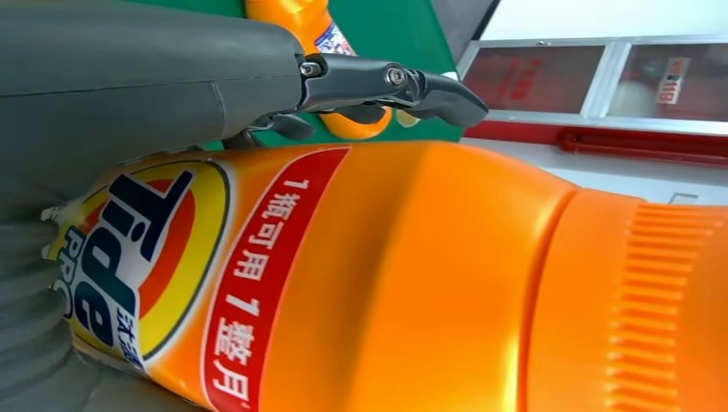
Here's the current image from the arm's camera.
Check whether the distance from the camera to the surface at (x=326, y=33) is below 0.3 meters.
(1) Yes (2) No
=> (2) No
